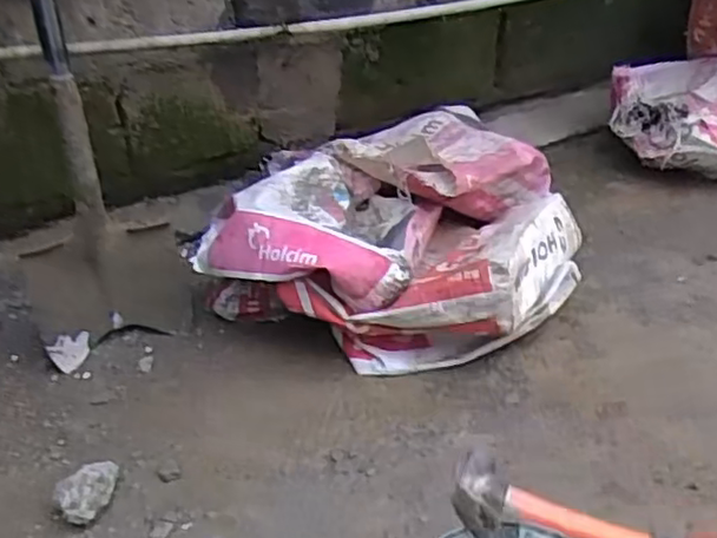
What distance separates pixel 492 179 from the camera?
123.1 cm

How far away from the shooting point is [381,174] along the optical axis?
4.151 feet

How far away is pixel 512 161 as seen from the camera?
1271mm

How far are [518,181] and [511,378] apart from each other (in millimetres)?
395

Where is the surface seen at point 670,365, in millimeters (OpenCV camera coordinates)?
(437, 135, 1068)

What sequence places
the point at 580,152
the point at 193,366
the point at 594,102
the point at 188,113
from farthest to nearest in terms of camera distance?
the point at 594,102
the point at 580,152
the point at 188,113
the point at 193,366

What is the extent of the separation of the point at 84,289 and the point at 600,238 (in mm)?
871

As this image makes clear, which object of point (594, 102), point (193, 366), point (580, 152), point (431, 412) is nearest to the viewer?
point (431, 412)

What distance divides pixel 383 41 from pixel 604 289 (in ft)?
2.181

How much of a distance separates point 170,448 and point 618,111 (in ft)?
3.519

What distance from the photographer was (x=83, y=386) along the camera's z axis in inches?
42.65

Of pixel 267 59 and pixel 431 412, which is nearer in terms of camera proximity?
pixel 431 412

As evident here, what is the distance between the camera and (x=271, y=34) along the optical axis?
53.78 inches

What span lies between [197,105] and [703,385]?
3.160ft

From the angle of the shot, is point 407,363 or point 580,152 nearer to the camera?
point 407,363

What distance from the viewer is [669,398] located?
1.006 metres

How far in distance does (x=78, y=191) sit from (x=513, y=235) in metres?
0.632

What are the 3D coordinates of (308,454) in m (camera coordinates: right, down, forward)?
(-0.063, 0.233, 0.955)

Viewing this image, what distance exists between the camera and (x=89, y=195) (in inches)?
43.61

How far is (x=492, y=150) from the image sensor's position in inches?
50.34

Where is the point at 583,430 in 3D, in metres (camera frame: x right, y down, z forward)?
(0.285, 0.204, 0.966)

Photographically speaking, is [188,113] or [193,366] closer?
[193,366]

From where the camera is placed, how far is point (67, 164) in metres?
1.076
